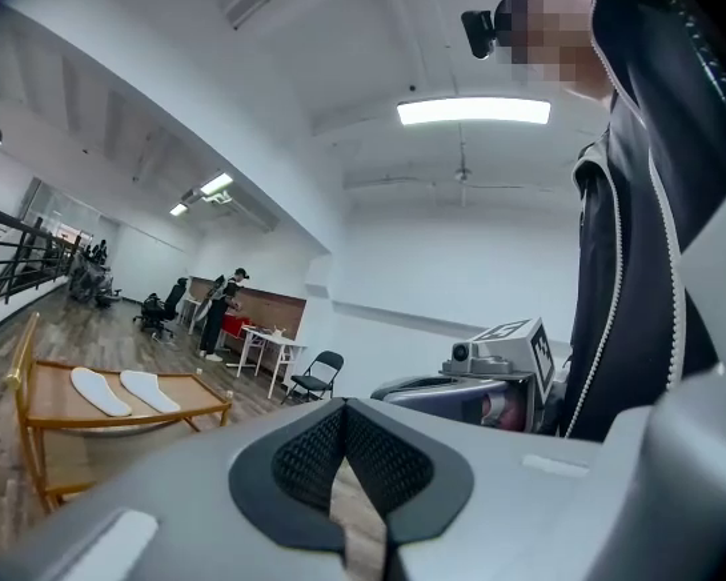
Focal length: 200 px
Question: How far off is point (281, 239) from whoever took this picture (m)? No need to be exact.
Answer: 3.8

Question: What's the distance to point (405, 275) from the camera position (m)? No need to be exact.
Answer: 2.5

Question: which is nearer, point (506, 181) or point (188, 160)
Answer: point (506, 181)

Question: camera to point (453, 171) distance pls
Answer in m. No need to be exact.
Answer: 2.3

Question: what is distance of point (193, 272) to the camera
Answer in m. No need to be exact.
Answer: 4.7

Question: What distance is point (261, 240) from the camera at (m)? No need to be exact.
Answer: 4.0

